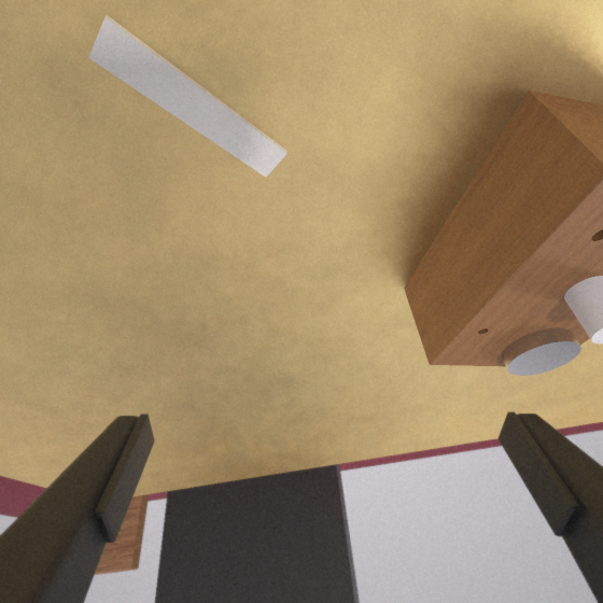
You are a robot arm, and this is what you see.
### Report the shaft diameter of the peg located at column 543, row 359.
42 mm

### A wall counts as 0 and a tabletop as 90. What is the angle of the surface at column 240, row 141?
90°

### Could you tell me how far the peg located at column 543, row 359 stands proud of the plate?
9 mm

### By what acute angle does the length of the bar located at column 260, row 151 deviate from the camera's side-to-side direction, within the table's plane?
42°

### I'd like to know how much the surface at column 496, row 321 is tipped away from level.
0°

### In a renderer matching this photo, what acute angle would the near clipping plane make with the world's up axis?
38°

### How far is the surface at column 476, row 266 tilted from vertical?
0°

